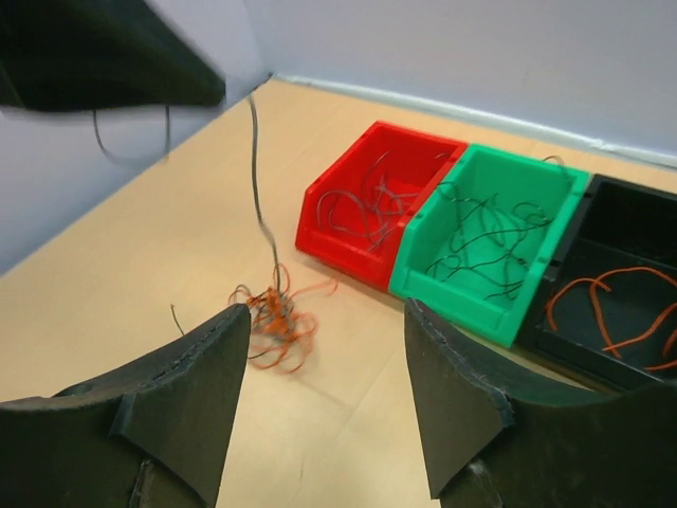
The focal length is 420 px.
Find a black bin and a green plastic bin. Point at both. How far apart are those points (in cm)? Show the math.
Black bin: pixel (621, 228), depth ≈ 39.8 cm
Green plastic bin: pixel (478, 246), depth ≈ 44.4 cm
Gap across the image ≈ 12.5 cm
Depth gap = 44.4 − 39.8 = 4.6 cm
Distance = √(gap across the image² + depth gap²) = √(12.5² + 4.6²) = 13.3 cm
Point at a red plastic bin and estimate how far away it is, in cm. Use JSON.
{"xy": [358, 209], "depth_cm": 50.5}
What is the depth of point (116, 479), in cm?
6.4
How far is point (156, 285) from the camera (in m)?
0.50
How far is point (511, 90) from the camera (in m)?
0.57
